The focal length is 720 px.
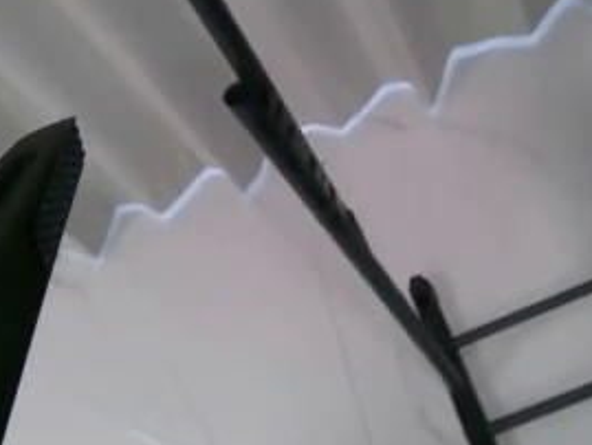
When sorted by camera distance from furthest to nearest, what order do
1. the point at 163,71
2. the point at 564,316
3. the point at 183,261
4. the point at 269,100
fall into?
1. the point at 183,261
2. the point at 163,71
3. the point at 564,316
4. the point at 269,100

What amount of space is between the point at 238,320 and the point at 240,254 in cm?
13.8

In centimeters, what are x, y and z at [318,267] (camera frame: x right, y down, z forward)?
(4.1, 8.0, 133.4)

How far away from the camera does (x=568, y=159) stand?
124.3 cm

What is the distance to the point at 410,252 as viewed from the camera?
4.188 feet

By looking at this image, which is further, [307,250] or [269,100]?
[307,250]

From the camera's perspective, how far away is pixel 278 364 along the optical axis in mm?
1268

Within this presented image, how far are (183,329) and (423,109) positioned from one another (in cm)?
63.5

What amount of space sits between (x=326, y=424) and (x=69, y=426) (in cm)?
51.3

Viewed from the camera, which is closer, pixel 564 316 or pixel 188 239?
pixel 564 316

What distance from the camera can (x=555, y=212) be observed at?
120.6 cm

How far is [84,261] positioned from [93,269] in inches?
1.58

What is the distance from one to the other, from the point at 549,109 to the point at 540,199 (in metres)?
0.194

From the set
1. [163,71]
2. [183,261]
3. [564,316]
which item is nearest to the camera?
[564,316]

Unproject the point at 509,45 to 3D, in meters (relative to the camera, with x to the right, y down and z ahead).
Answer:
(0.428, -0.356, 1.408)

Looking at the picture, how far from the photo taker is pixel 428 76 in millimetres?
1400

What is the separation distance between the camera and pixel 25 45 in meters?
1.177

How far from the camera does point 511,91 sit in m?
1.360

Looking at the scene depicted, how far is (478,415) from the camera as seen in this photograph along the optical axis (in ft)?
3.489

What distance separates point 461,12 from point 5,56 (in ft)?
2.750

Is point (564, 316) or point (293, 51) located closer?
point (564, 316)

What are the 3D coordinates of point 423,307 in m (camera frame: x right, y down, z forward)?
(0.208, 0.135, 1.183)

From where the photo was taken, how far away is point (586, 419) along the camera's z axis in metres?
1.031
